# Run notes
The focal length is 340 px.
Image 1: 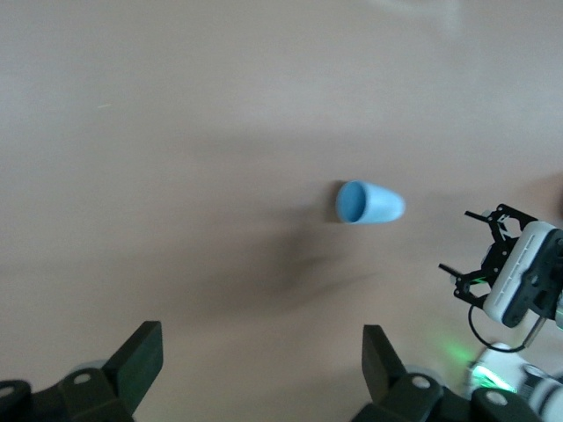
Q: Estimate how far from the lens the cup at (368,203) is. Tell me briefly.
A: About 22.9 inches from the camera.
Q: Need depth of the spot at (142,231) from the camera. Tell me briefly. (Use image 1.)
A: Somewhere near 20.0 inches.
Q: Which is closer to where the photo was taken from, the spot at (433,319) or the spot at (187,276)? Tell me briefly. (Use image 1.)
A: The spot at (187,276).
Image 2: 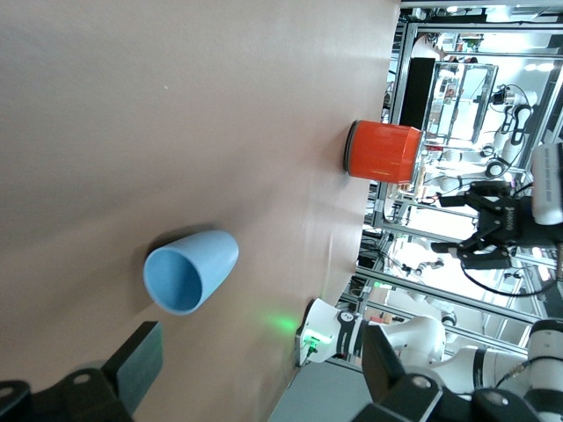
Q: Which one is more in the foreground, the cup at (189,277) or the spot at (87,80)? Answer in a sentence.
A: That would be the spot at (87,80).
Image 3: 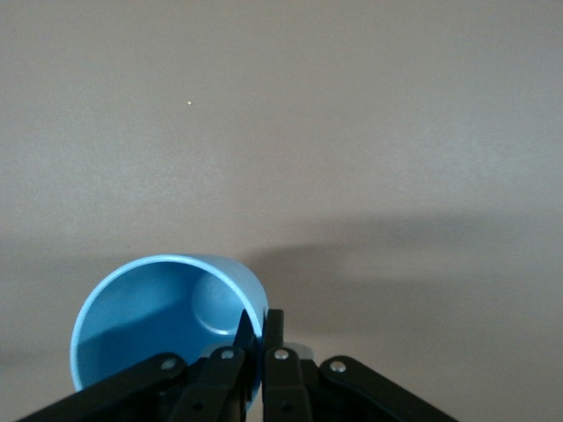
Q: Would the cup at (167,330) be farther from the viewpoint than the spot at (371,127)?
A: No
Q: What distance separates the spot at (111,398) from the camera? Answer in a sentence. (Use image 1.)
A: The spot at (111,398) sits about 3.8 inches away.
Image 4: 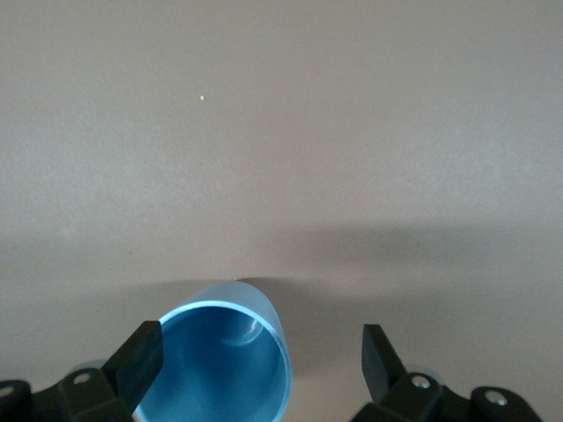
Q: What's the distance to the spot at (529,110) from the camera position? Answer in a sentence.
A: I'd estimate 11.1 inches.
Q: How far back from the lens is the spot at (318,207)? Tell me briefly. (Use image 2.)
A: Roughly 35.7 inches from the viewpoint.
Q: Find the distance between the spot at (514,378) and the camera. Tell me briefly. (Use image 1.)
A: Estimated at 35.6 inches.
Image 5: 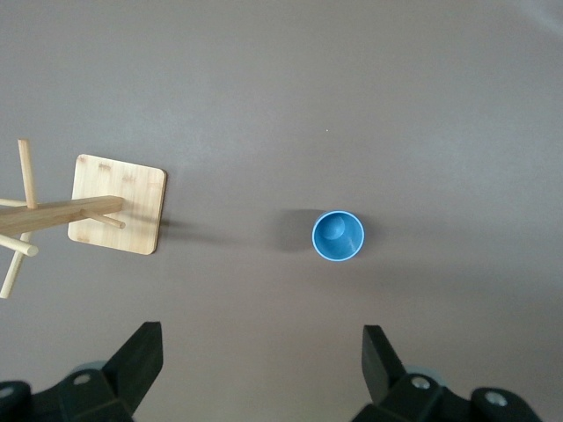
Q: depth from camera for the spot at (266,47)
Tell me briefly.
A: 23.4 inches.
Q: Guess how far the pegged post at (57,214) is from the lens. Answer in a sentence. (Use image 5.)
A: I'd say 17.0 inches.
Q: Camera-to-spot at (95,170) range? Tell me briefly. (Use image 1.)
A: Approximately 18.2 inches.
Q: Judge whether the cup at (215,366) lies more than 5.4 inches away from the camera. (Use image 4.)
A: Yes
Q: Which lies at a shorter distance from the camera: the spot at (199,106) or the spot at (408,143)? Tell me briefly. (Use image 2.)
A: Closer: the spot at (199,106)
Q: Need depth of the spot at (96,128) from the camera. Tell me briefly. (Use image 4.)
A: Approximately 10.3 inches.
